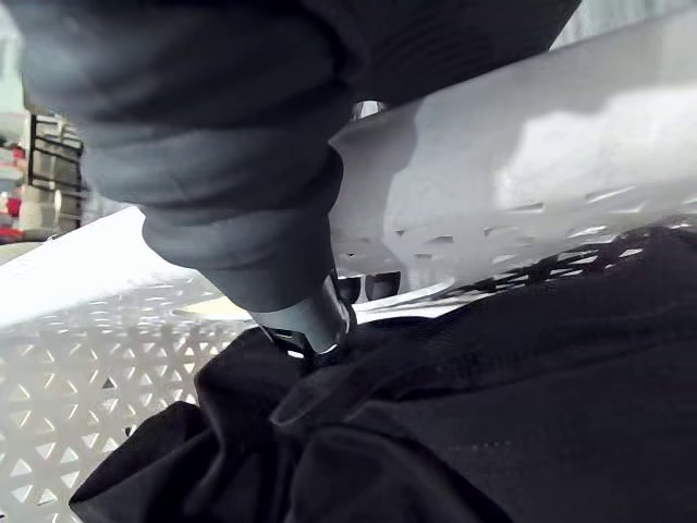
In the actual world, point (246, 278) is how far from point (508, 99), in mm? 64 mm
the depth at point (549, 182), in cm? 7.2 cm
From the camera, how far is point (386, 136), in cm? 7.2 cm
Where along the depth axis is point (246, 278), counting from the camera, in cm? 6.5 cm
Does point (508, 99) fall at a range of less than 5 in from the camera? yes
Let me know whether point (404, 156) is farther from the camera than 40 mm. yes
